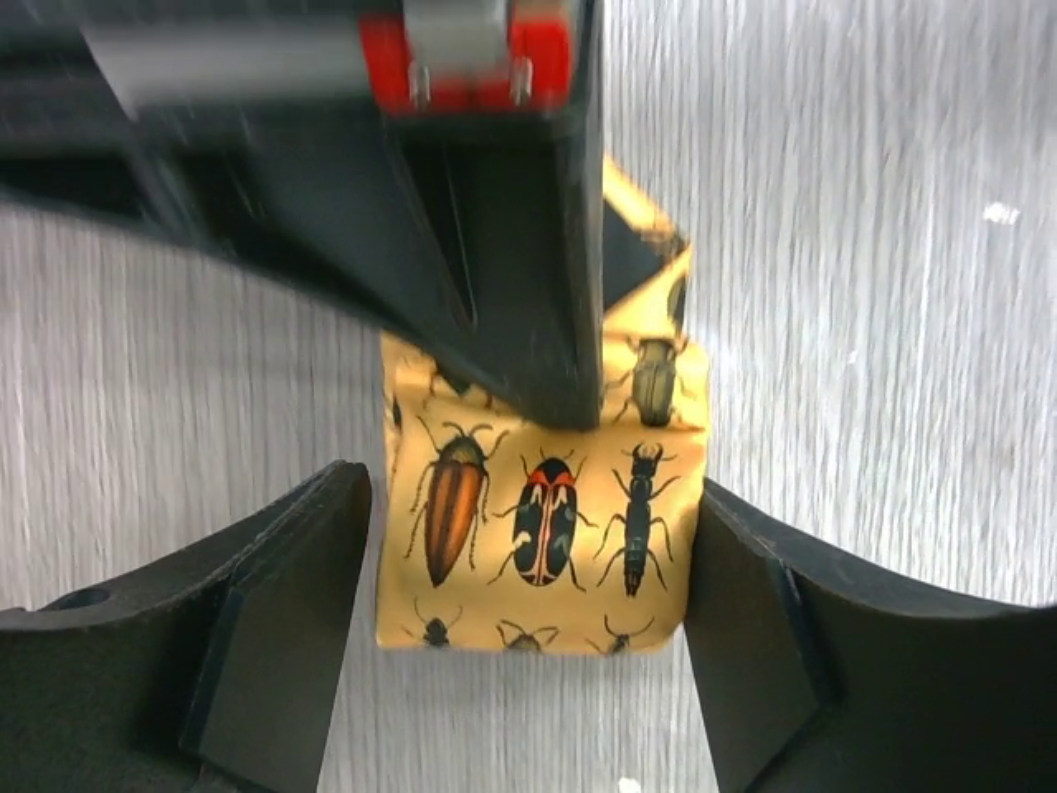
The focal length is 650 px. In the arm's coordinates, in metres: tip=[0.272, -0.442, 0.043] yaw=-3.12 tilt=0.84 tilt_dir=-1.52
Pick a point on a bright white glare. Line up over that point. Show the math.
Bright white glare: pixel (1000, 213)
Where the gripper would land: (515, 479)
Offset right in the picture ≈ 0.127 m
Offset up in the picture ≈ 0.067 m
Picture right, in the arm's axes = (cos(yaw), sin(yaw)) = (cos(-3.12), sin(-3.12)) = (-1.000, -0.022)
Picture up, in the arm's axes = (-sin(yaw), cos(yaw)) = (0.022, -1.000)
Move = offset right × picture right + offset up × picture up = 0.127 × (-1.000, -0.022) + 0.067 × (0.022, -1.000) = (-0.126, -0.070) m
Target = tip + move = (0.272, -0.442) + (-0.126, -0.070) = (0.146, -0.512) m
Distance to move = √((-0.126)² + (-0.070)²) = 0.144 m
Lined up before the move (within 0.02 m)? 0.144 ≥ 0.02, so no
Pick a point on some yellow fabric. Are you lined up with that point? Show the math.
Yellow fabric: pixel (459, 593)
Where the gripper would land: (515, 479)
Offset right in the picture ≈ -0.009 m
Offset up in the picture ≈ -0.017 m
Picture right, in the arm's axes = (cos(yaw), sin(yaw)) = (cos(-3.12), sin(-3.12)) = (-1.000, -0.022)
Picture up, in the arm's axes = (-sin(yaw), cos(yaw)) = (0.022, -1.000)
Move = offset right × picture right + offset up × picture up = -0.009 × (-1.000, -0.022) + (-0.017) × (0.022, -1.000) = (0.009, 0.017) m
Target = tip + move = (0.272, -0.442) + (0.009, 0.017) = (0.281, -0.425) m
Distance to move = √(0.009² + 0.017²) = 0.019 m
Lined up (within 0.02 m)? 0.019 < 0.02, so yes
